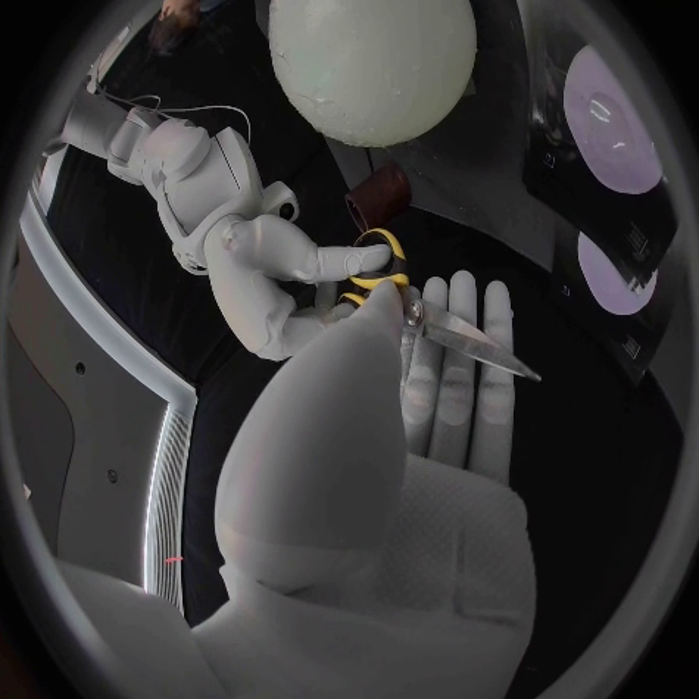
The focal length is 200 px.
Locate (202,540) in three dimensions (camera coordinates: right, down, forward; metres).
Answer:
(-0.712, 0.739, 0.640)

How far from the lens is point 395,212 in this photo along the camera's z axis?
0.33 m

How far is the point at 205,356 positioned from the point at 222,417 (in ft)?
1.78

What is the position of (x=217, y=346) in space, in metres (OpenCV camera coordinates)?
(-0.960, -0.017, 1.269)

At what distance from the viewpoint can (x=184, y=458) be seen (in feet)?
3.37

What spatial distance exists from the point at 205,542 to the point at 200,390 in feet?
3.30

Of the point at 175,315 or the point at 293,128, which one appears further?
the point at 175,315

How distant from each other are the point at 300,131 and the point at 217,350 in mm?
1266

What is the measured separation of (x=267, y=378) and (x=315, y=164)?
0.96m

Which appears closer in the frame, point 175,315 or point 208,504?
point 208,504

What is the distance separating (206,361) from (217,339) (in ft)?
0.64

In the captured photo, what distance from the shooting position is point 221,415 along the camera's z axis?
3.215 ft

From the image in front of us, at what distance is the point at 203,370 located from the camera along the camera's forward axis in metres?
1.31

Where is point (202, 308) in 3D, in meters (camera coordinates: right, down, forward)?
(-0.957, -0.214, 1.089)

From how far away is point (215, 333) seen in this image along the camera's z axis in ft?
3.99

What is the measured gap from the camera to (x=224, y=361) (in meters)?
1.26

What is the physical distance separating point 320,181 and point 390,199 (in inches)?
35.69

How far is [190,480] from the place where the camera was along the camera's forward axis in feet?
3.00

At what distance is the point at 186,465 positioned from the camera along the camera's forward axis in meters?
1.00

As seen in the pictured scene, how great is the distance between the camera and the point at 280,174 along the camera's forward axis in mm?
900

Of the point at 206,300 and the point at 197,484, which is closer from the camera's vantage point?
the point at 197,484
